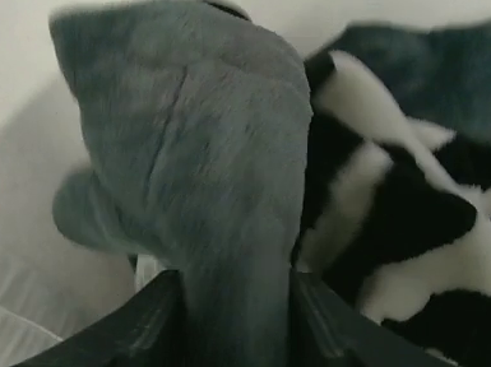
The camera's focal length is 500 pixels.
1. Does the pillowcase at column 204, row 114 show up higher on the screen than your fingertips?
Yep
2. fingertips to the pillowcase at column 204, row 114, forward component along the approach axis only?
0.019 m
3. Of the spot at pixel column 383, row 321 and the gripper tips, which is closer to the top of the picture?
The gripper tips
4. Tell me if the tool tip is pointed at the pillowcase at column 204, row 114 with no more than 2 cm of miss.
Nope
